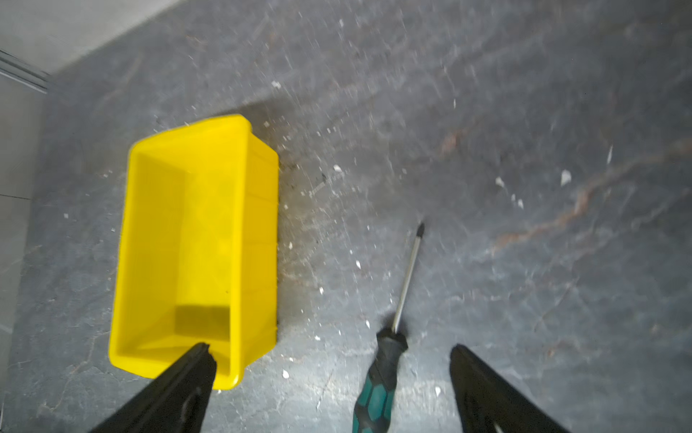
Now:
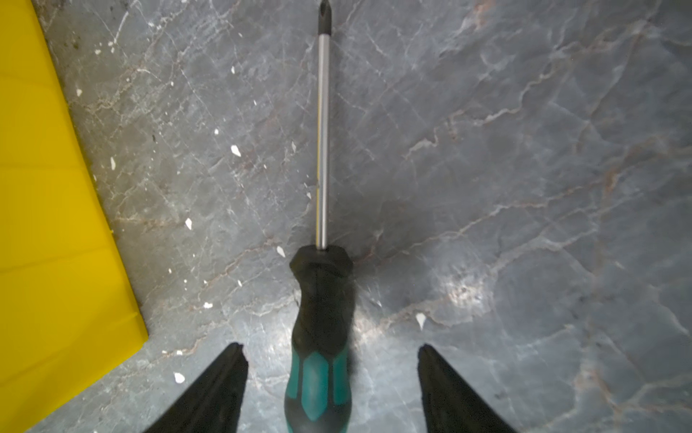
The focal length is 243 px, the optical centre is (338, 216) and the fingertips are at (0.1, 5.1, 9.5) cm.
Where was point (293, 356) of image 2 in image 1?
[367, 383]
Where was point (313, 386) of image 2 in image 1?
[376, 403]
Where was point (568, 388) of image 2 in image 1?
out of view
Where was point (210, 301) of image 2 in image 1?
[319, 336]
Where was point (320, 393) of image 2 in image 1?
[379, 407]
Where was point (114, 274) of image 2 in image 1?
[274, 302]
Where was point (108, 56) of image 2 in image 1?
[307, 197]
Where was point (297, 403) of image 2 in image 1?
[365, 409]
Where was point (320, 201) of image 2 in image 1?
[400, 306]
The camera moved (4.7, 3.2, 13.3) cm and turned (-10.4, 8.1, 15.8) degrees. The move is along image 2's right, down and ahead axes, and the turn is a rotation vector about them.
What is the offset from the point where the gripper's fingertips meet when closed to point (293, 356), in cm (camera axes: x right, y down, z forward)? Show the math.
Same point in image 1: (367, 383)
Lens distortion: small
Without the rotation = (367, 383) rotated by (10.4, -8.1, -15.8) degrees = (366, 315)
Shift in x = 366 - 293 = 73 px
Pixels from centre = 366 - 338 = 28 px
Depth = (focal length * move right - pixels from centre * move ahead) / shift = (243 * 4.7 - 28 * 13.3) / 73 = (1142.1 - 372.4) / 73 = 769.7 / 73 = 10.5 cm
Right of the camera ~ -1.9 cm
Down from the camera ~ 5.6 cm
Offset = (right, down, depth) - fingertips = (-1.9, 5.6, 10.5) - (0.1, 5.1, 9.5) = (-2.0, 0.5, 1.0) cm
Between the fingers? maybe
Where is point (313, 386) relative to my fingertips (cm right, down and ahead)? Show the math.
Same point in image 1: (376, 403)
Lens distortion: small
Without the rotation = (376, 403) rotated by (10.4, -8.1, -15.8) degrees = (377, 328)
Shift in x = 377 - 313 = 64 px
Pixels from centre = 377 - 338 = 39 px
Depth = (focal length * move right - pixels from centre * move ahead) / shift = (243 * 4.7 - 39 * 13.3) / 64 = (1142.1 - 518.7) / 64 = 623.4 / 64 = 9.7 cm
Right of the camera ~ -1.0 cm
Down from the camera ~ 6.3 cm
Offset = (right, down, depth) - fingertips = (-1.0, 6.3, 9.7) - (0.1, 5.1, 9.5) = (-1.1, 1.2, 0.2) cm
Between the fingers? maybe
